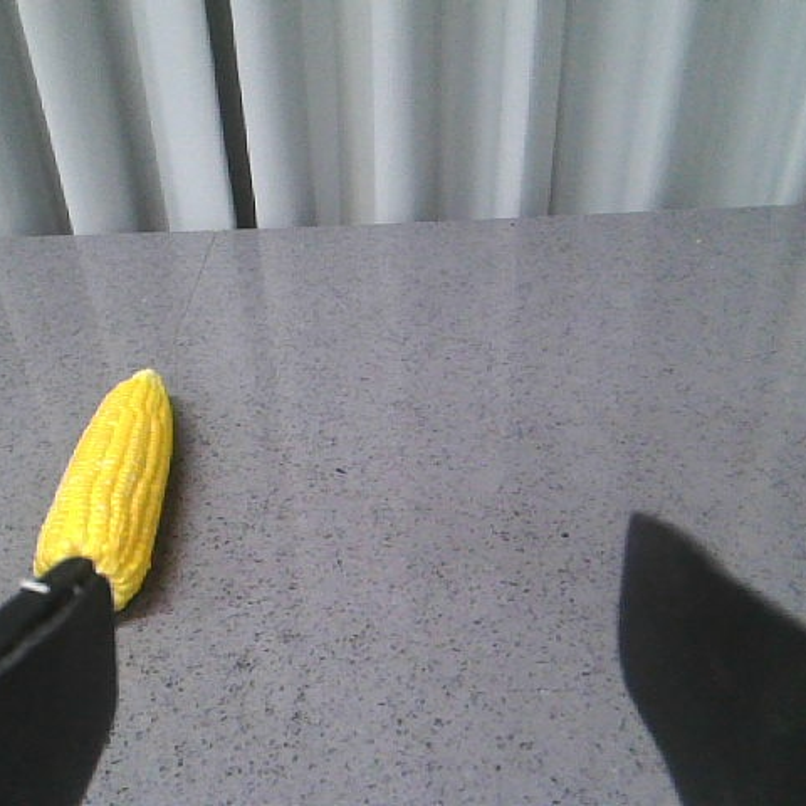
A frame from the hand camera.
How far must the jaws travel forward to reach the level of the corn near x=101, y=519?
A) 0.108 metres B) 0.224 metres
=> B) 0.224 metres
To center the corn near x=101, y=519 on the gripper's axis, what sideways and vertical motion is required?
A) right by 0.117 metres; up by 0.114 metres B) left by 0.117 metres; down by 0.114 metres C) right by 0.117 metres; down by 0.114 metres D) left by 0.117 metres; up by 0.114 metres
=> B) left by 0.117 metres; down by 0.114 metres
